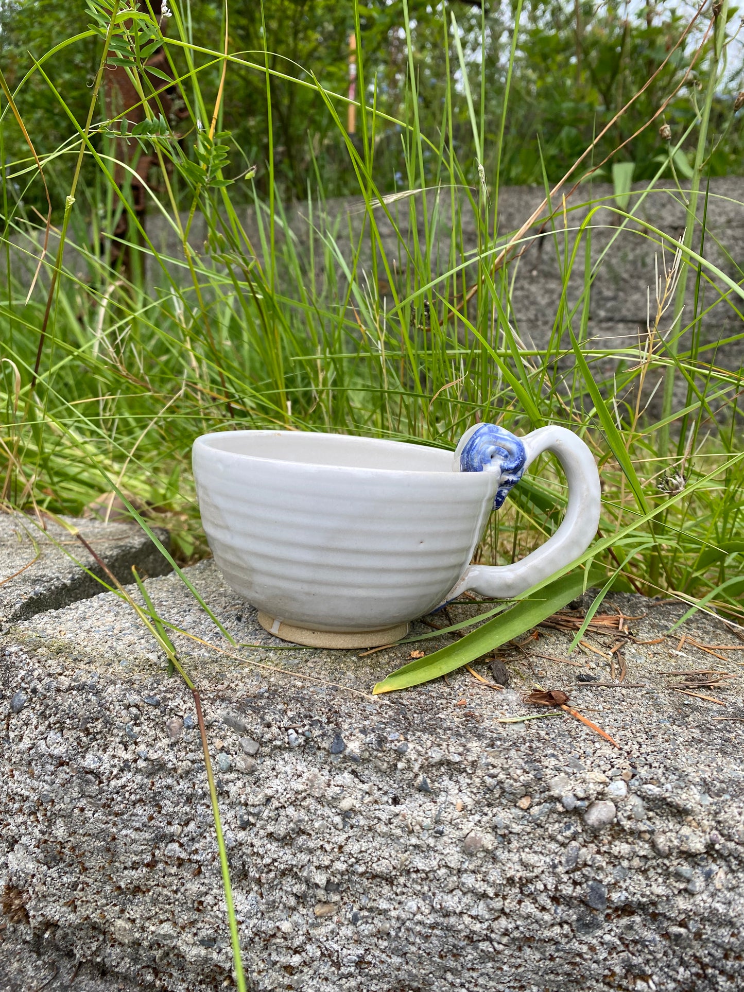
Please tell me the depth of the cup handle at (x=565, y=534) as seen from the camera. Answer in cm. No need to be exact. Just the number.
38
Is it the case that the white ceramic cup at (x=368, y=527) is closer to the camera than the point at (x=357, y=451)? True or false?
true
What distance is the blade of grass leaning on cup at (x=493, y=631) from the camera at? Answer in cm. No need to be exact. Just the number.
38
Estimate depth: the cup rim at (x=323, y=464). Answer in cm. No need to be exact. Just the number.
38
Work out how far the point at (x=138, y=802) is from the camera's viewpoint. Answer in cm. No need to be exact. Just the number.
34
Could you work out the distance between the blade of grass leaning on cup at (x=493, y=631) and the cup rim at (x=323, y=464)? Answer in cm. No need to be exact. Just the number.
9
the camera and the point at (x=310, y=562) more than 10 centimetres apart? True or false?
true
